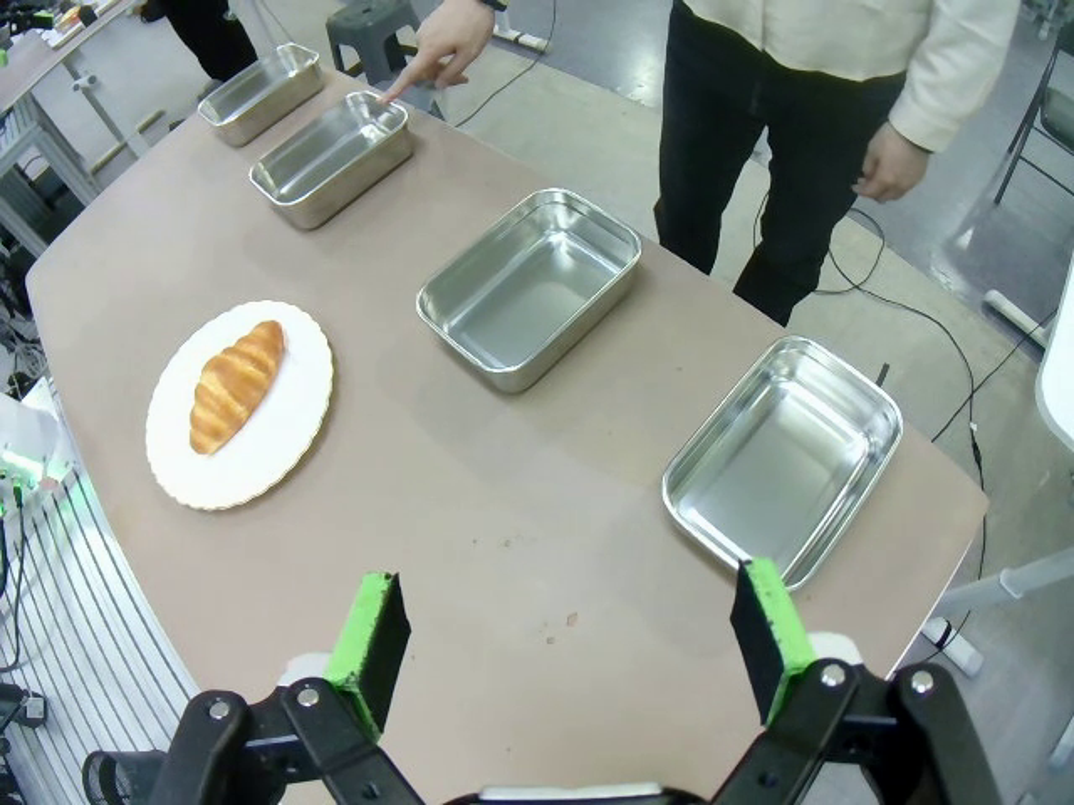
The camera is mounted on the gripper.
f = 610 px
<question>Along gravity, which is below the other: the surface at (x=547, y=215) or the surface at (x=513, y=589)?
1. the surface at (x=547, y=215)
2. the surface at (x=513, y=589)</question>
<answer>2. the surface at (x=513, y=589)</answer>
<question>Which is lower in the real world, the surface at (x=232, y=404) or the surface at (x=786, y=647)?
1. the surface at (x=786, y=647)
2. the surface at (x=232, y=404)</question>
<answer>2. the surface at (x=232, y=404)</answer>
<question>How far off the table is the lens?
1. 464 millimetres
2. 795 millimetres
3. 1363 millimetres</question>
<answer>1. 464 millimetres</answer>
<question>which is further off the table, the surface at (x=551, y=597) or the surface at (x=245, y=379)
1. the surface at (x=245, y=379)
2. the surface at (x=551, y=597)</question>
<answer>1. the surface at (x=245, y=379)</answer>
